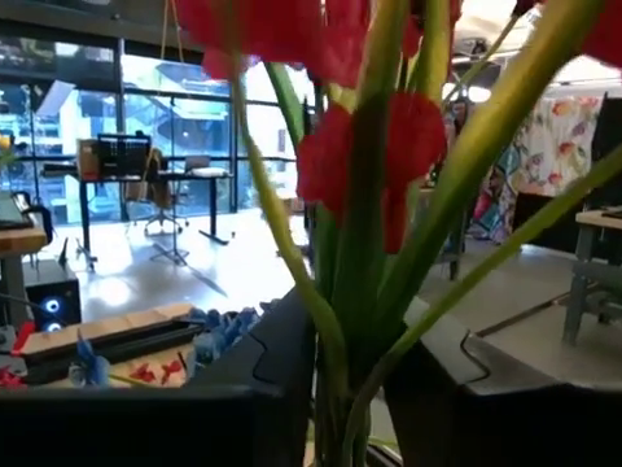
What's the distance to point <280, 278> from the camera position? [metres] 3.60
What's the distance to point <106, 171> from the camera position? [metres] 4.04
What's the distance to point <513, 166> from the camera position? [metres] 4.70
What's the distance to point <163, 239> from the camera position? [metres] 4.54
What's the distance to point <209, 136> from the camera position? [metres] 5.12
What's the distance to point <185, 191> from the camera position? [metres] 4.82
